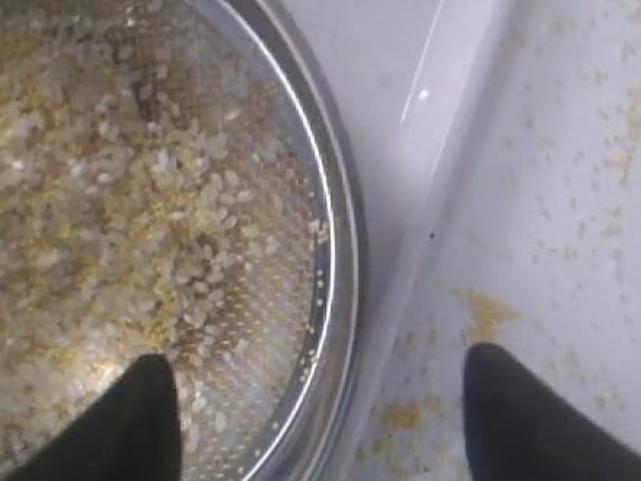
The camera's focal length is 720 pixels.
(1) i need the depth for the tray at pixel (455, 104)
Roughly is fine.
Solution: I'd estimate 22 cm.
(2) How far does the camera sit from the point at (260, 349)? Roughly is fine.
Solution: 21 cm from the camera.
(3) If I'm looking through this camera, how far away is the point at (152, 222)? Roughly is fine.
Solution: 21 cm, roughly.
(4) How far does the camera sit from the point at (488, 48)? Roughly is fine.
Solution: Somewhere near 22 cm.
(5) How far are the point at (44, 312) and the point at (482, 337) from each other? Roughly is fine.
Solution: 13 cm
